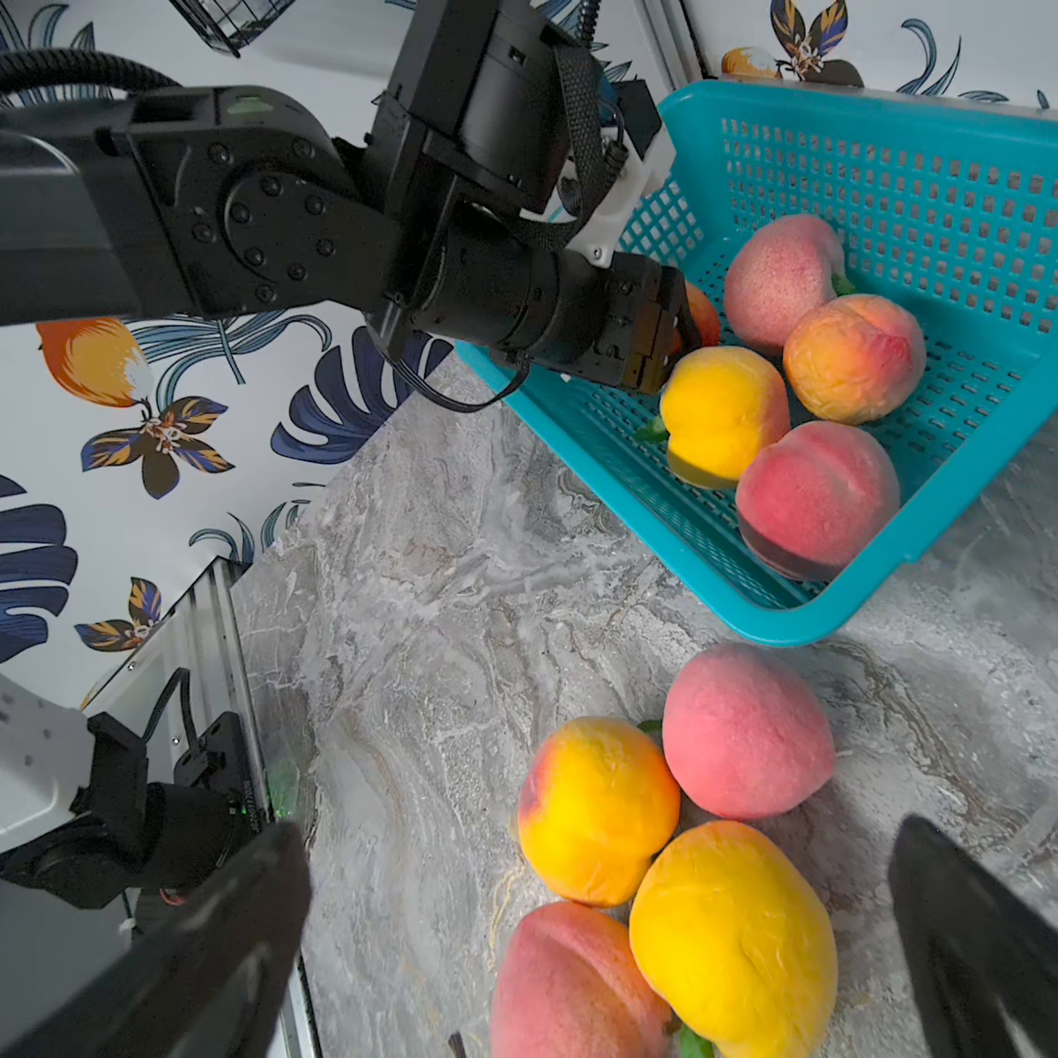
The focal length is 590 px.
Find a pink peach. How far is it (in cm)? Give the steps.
Location: (816, 490)
Opposite edges: (758, 556), (872, 438)
Apparent span = sqrt((872 - 758)^2 + (556 - 438)^2) = 164 px
Actual span ≈ 7.7 cm
Depth = focal length * actual span / apparent span = 590 * 7.7 / 164 = 27.7 cm
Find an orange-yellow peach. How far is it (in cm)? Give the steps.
Location: (857, 343)
Opposite edges: (828, 303), (884, 415)
Apparent span = sqrt((884 - 828)^2 + (415 - 303)^2) = 125 px
Actual span ≈ 6.6 cm
Depth = focal length * actual span / apparent span = 590 * 6.6 / 125 = 31.2 cm
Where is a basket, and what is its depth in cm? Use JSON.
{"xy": [1022, 226], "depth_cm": 30.0}
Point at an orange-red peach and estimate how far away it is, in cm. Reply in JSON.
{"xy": [575, 1004], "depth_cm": 23.7}
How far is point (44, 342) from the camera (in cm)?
48.9
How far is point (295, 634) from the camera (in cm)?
54.2
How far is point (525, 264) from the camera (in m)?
0.29
